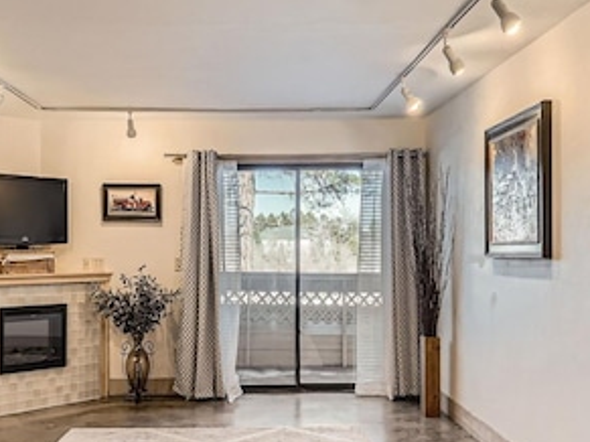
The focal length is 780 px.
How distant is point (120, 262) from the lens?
6.96m

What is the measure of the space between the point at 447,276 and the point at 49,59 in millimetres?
3397

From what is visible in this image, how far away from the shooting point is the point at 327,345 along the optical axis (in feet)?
23.7

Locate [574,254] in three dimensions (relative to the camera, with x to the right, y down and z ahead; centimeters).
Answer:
(133, 17, 382)

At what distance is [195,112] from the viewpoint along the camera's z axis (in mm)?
6457

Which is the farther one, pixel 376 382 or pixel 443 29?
pixel 376 382

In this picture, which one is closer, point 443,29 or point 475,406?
point 443,29

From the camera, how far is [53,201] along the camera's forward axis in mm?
6677

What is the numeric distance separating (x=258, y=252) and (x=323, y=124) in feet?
4.20

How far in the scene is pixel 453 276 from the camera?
20.0ft

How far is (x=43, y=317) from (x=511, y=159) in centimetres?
387

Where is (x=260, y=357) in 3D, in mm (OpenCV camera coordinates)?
(-328, 1295, 7212)

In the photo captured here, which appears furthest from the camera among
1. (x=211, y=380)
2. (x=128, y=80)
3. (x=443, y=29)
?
(x=211, y=380)

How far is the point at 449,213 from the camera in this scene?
6278 mm

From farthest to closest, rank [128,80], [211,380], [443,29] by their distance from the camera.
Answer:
[211,380], [128,80], [443,29]

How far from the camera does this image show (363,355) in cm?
698

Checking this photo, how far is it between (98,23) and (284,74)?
150 centimetres

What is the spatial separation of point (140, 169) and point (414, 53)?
3166 millimetres

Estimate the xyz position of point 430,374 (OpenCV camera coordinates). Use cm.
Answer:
(105, 120, 603)

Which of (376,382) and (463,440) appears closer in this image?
(463,440)

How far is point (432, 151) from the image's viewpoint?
269 inches

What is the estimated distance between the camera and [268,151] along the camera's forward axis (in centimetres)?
706

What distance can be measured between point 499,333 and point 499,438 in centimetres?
66
